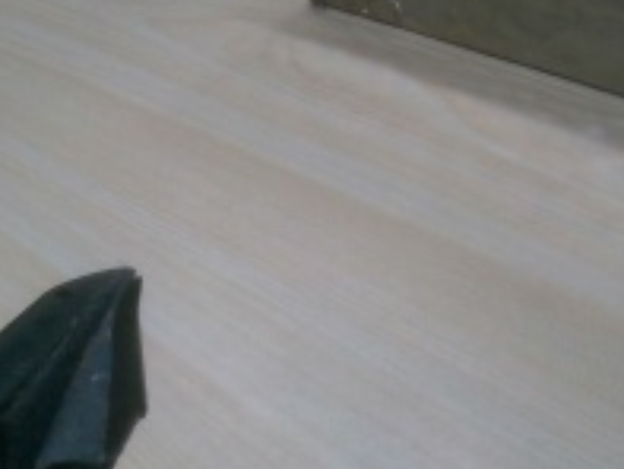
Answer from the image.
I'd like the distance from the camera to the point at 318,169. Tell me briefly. 25.6 centimetres from the camera.
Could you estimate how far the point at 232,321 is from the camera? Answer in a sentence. It's 21.3 centimetres away.
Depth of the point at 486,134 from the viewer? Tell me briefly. Roughly 25.3 centimetres.
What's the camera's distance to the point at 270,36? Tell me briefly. Estimated at 33.3 centimetres.
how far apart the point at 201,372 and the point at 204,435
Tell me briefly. Around 2.1 centimetres.
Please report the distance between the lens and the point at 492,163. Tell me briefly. About 24.1 centimetres.
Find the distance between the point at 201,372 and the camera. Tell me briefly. 20.2 centimetres, roughly.
